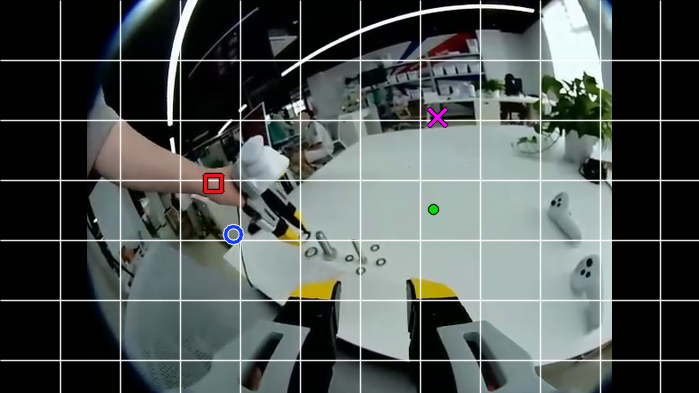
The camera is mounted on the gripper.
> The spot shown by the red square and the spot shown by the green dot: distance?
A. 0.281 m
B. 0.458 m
B. 0.458 m
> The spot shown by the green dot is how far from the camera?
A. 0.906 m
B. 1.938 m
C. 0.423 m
C. 0.423 m
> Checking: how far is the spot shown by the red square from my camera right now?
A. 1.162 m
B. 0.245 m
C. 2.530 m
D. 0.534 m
B. 0.245 m
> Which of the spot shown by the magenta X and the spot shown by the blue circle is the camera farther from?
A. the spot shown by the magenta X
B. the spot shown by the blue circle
A. the spot shown by the magenta X
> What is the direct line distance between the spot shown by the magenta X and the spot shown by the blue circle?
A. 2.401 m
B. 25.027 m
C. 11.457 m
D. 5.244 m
D. 5.244 m
